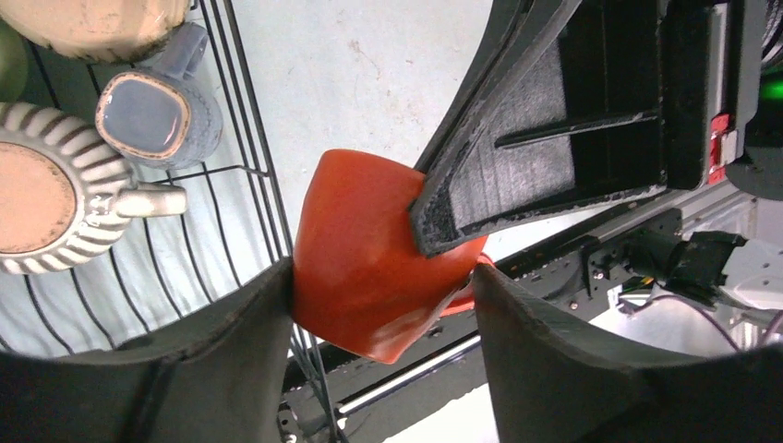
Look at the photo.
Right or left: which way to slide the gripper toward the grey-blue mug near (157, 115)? Left
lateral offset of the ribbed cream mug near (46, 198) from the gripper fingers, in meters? 0.19 meters to the left
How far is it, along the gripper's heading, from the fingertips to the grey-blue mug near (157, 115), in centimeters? Roughly 10 centimeters
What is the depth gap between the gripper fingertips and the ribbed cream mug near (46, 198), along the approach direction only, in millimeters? Roughly 65 millimeters
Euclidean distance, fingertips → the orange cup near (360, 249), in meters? Roughly 0.04 meters
